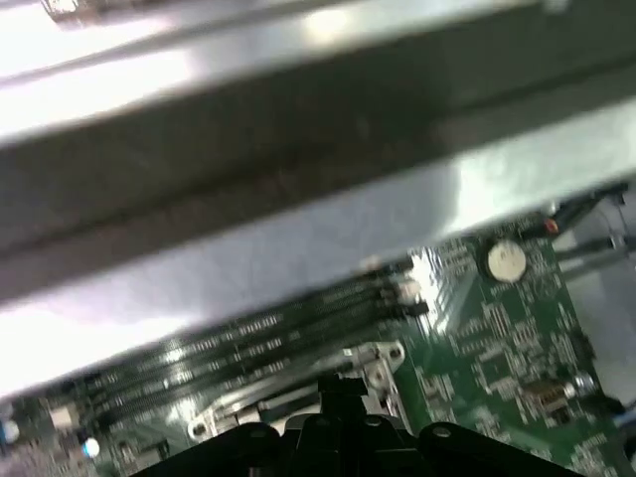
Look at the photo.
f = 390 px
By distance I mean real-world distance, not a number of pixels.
[request] How far off is the spot at pixel (504, 260) from the spot at pixel (337, 345)? Roughly is fine. Write numbers in words.
[reply] ninety-one millimetres
[request] Let me know the depth of the spot at pixel (504, 260). Roughly is fine. Write numbers in words.
[reply] one hundred ninety millimetres
[request] please estimate depth for the spot at pixel (567, 297)
Roughly is fine. Write numbers in words.
[reply] two hundred millimetres
